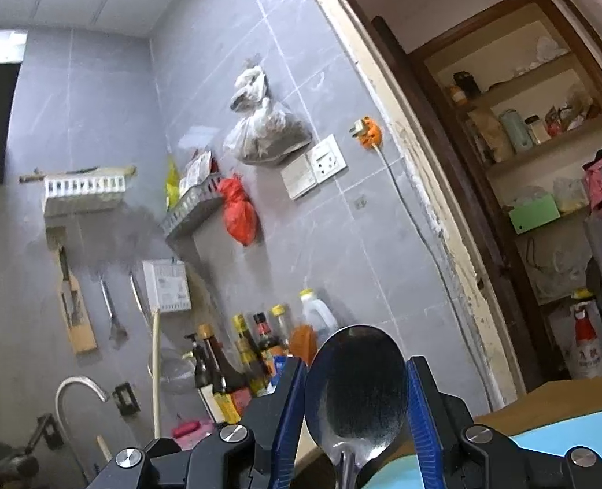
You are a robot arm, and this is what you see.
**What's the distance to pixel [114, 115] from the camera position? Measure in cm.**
110.2 cm

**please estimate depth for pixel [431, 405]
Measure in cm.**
8.4 cm

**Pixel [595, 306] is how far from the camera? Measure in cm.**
112.9 cm

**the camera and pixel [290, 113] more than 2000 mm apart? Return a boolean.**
false

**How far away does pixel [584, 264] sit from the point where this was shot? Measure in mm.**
1355 mm

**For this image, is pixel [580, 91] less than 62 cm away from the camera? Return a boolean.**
false

